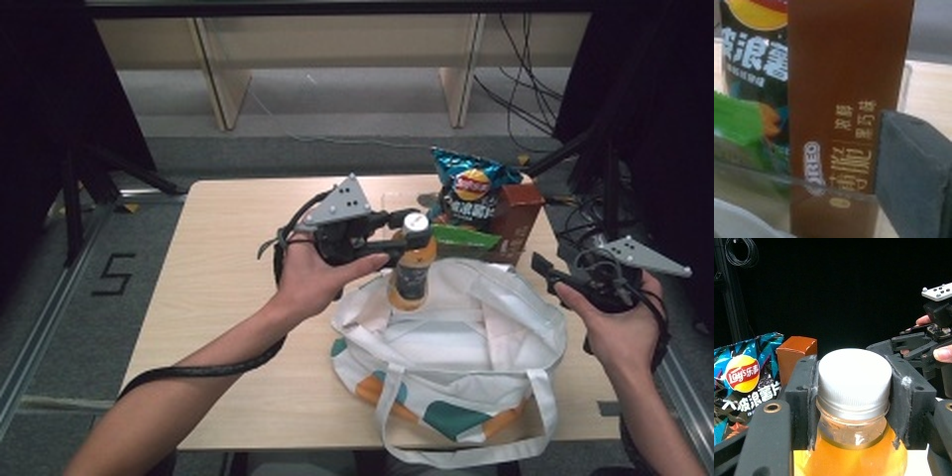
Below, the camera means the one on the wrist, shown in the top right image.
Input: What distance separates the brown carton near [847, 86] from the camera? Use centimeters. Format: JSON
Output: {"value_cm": 20.0}
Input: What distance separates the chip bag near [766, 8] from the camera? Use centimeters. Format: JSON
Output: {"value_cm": 26.7}
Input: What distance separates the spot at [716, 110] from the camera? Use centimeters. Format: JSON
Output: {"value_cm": 20.6}
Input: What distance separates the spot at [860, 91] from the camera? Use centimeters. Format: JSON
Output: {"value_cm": 20.1}
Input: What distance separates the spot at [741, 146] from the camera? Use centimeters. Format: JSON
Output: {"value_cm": 22.2}
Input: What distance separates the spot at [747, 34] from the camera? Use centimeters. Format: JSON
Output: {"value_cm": 27.4}
